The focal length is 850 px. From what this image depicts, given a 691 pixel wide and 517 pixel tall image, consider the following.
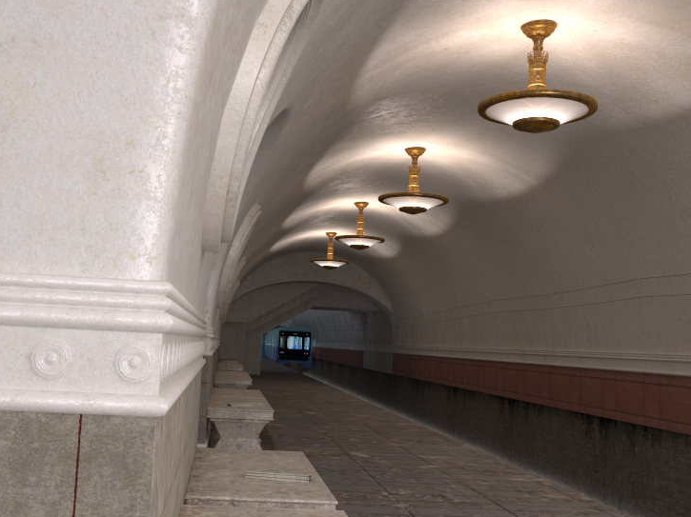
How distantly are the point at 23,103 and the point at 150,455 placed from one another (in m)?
0.73

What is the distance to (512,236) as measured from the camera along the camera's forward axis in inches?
568

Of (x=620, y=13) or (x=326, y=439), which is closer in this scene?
(x=620, y=13)

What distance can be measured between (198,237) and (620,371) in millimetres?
10088

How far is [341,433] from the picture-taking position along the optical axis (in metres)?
10.8

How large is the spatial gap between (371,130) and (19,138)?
9.24 meters

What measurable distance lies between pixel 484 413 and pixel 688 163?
1004 centimetres

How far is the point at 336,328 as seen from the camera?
133 feet

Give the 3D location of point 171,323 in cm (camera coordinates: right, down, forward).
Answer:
(-34, 12, 161)

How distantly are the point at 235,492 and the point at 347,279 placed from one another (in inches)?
912

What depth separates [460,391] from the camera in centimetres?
1988

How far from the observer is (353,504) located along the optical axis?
6.03m

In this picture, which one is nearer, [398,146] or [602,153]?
[602,153]

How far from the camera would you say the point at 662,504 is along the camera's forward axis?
10754 millimetres

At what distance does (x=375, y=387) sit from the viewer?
3082 centimetres

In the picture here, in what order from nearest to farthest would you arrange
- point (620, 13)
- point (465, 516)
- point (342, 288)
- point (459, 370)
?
1. point (465, 516)
2. point (620, 13)
3. point (459, 370)
4. point (342, 288)

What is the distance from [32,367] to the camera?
158 cm

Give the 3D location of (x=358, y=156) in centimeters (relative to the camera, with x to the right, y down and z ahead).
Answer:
(19, -148, 1233)

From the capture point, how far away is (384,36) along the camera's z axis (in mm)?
6625

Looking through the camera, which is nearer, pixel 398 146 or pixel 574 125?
pixel 574 125

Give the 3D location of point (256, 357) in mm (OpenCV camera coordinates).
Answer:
(-2996, 3348, 28365)

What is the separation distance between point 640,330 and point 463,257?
635cm

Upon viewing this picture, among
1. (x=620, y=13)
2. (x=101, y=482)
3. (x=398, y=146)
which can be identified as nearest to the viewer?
(x=101, y=482)
